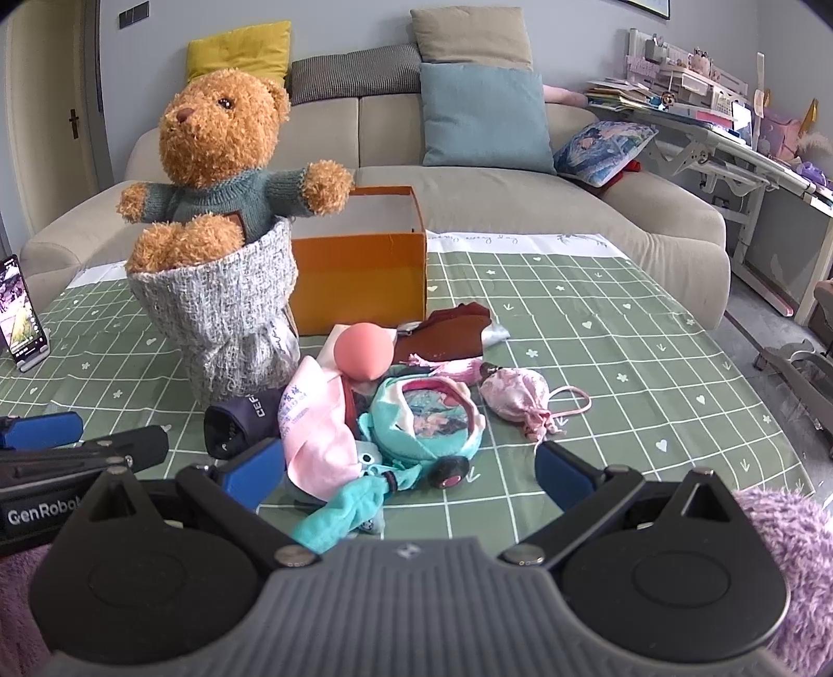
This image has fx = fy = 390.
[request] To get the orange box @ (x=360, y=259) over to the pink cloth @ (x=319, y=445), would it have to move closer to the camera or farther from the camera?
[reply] closer
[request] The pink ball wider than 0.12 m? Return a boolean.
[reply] false
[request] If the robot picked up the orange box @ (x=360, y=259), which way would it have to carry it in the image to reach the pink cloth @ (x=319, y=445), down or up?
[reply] down
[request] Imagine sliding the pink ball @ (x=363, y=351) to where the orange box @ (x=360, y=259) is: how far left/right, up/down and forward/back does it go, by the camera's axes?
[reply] left by 0.010 m, up by 0.091 m, forward by 0.052 m
